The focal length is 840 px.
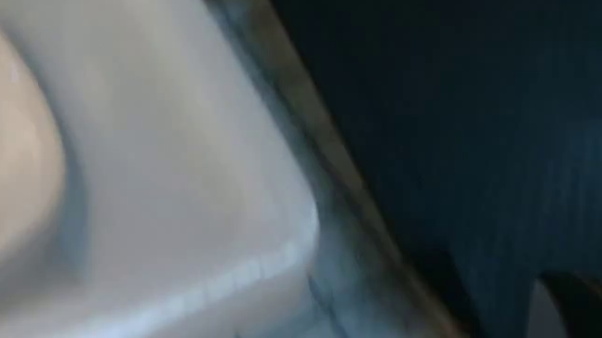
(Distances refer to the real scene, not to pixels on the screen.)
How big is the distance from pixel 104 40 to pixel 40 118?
56 millimetres

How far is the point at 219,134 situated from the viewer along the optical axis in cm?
26.2

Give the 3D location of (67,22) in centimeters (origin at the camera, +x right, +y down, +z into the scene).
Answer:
(-9.6, -6.0, 34.0)

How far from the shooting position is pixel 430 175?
466 mm

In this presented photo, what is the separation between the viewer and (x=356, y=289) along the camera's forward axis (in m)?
0.416

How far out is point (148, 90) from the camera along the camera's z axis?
294 millimetres

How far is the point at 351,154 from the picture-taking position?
43.4 cm

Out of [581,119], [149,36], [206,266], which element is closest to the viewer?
[206,266]

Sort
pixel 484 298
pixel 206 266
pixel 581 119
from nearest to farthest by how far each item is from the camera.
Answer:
pixel 206 266 → pixel 484 298 → pixel 581 119

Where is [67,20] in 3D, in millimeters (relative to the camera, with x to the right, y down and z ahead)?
(-96, -61, 339)

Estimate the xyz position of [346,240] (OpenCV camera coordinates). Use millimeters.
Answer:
(23, 36, 430)

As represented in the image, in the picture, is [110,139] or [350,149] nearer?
[110,139]

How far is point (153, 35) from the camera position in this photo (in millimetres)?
283

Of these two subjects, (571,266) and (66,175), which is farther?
(571,266)

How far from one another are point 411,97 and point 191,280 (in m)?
0.296

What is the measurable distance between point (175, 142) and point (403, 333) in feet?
0.584

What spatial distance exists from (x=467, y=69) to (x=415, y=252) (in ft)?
0.531

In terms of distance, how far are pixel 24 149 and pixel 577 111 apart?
1.143 ft

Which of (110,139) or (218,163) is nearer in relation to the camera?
(218,163)

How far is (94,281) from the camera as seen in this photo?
0.344 m

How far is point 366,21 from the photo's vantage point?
0.519m

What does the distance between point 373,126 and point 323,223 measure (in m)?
0.067

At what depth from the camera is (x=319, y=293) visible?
0.408 metres
